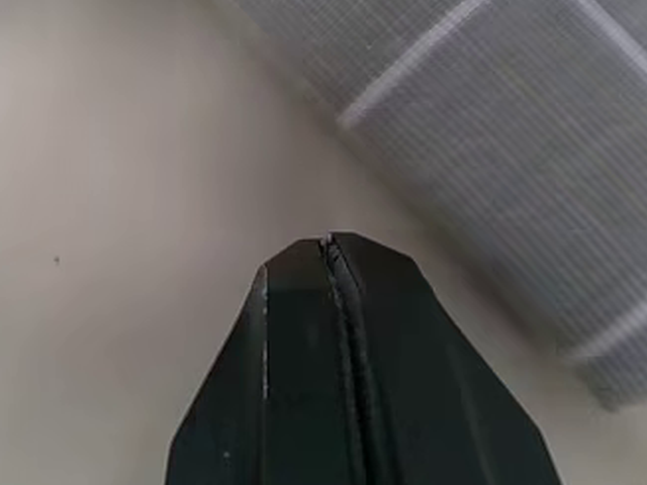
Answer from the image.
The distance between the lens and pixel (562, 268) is 9 centimeters.
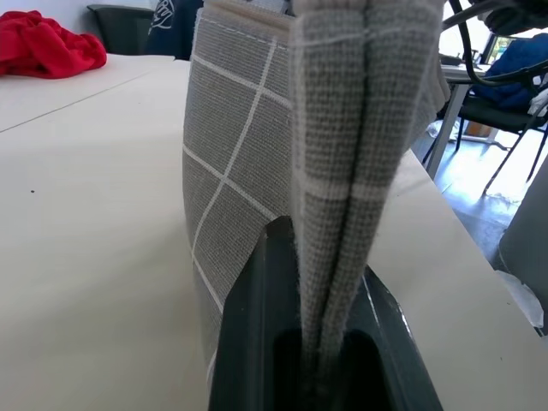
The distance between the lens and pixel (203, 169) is 13 centimeters.
